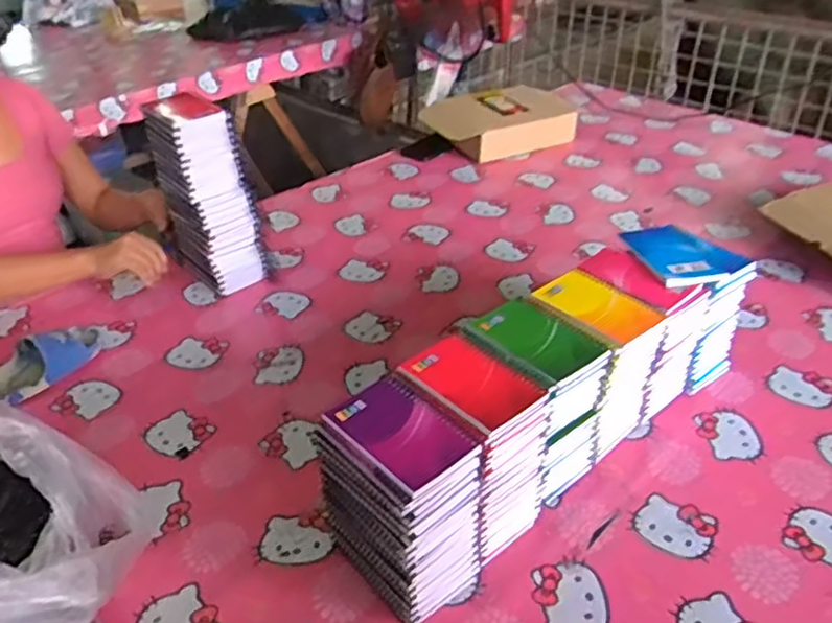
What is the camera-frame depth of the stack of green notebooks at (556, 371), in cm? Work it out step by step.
Edges: (507, 301), (590, 469)
Actual size parallel to the image plane ~ 21.3 cm
Apparent size = sqrt((590 - 507)**2 + (469 - 301)**2) = 187 px
Focal length ~ 700 px
Depth = focal length * actual size / apparent size = 700 * 21.3 / 187 = 79.7 cm
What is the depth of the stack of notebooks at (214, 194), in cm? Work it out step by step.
Edges: (178, 94), (233, 294)
Actual size parallel to the image plane ~ 33.7 cm
Apparent size = sqrt((233 - 178)**2 + (294 - 94)**2) = 207 px
Depth = focal length * actual size / apparent size = 700 * 33.7 / 207 = 114.0 cm
